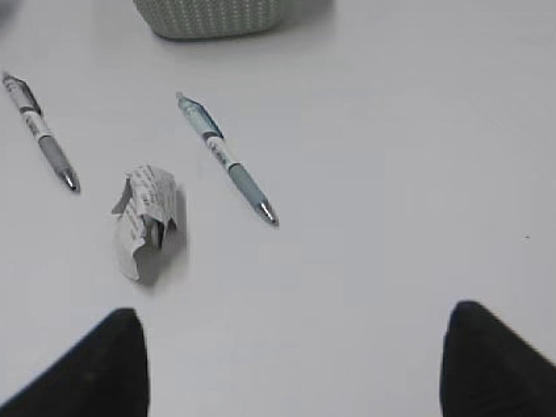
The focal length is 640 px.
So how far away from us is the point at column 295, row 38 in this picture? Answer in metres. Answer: It's about 0.537m away.
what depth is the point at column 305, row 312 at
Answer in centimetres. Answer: That's 37.9cm.
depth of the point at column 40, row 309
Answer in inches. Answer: 15.4in.
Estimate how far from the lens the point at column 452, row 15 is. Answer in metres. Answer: Roughly 0.544m from the viewpoint.
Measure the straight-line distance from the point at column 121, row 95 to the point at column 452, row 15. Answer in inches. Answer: Best guess: 11.1in.
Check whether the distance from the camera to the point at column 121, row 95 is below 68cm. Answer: Yep.
